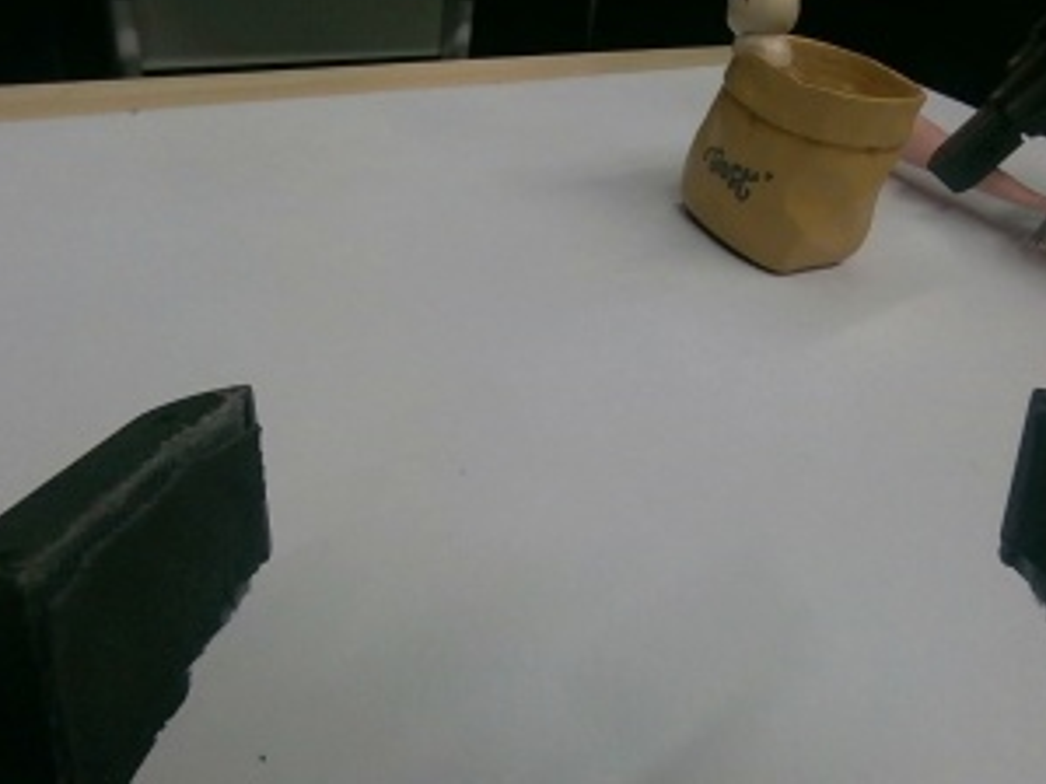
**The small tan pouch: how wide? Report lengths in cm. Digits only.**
7.6

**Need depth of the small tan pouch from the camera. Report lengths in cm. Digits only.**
28.5

